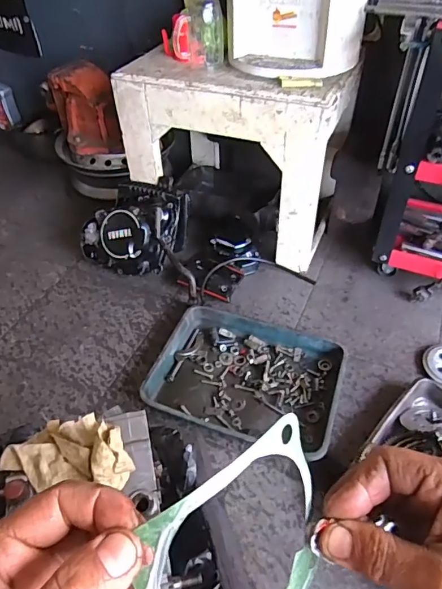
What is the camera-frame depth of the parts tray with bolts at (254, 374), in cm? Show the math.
Edge pixels: (160, 351), (337, 408)
Physical size across the line of sight ≈ 36.9 cm
Apparent size = sqrt((337 - 160)^2 + (408 - 351)^2) = 186 px
Focal length ≈ 450 px
Depth = focal length * physical size / apparent size = 450 * 36.9 / 186 = 89.3 cm
